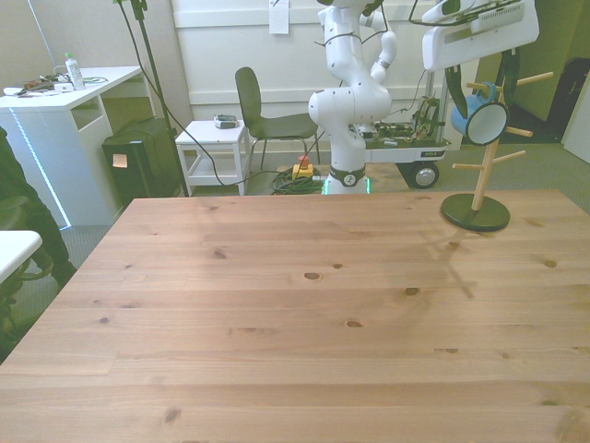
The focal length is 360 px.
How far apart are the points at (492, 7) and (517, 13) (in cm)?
5.3
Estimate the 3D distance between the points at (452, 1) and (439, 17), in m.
0.03
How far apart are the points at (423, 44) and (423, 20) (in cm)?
4.3
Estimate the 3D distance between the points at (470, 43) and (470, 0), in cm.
6.8
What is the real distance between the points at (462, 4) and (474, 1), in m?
0.02
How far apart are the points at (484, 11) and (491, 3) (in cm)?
1.5
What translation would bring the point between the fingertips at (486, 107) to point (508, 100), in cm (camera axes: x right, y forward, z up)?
3.7, -0.8, 1.1
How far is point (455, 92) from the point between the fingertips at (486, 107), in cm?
7.0
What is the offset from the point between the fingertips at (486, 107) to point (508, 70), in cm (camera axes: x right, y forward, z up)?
2.5, -2.9, 5.8
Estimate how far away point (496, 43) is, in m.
0.64
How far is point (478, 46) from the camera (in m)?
0.64
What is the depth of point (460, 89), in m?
0.67
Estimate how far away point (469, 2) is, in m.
0.60
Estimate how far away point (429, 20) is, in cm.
63.7
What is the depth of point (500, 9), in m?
0.62
